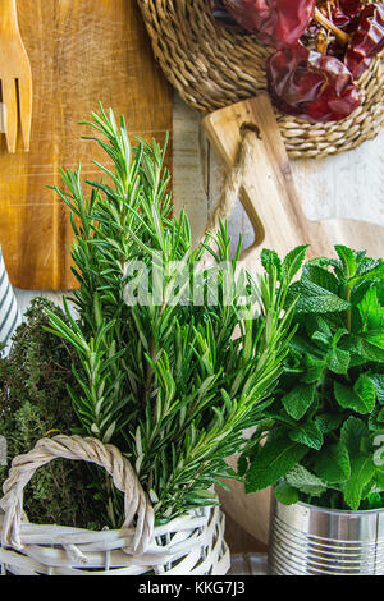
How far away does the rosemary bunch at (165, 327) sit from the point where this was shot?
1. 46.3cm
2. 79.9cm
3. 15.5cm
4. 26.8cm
1. 46.3cm
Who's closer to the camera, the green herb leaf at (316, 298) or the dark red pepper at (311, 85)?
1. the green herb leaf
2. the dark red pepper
1. the green herb leaf
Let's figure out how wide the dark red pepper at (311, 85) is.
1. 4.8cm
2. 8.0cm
1. 4.8cm
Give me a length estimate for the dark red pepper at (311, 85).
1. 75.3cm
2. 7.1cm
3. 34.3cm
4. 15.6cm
2. 7.1cm
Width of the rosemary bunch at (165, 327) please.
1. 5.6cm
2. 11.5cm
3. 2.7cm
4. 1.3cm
2. 11.5cm
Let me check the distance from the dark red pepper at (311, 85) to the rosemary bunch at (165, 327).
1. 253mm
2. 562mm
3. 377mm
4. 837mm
1. 253mm
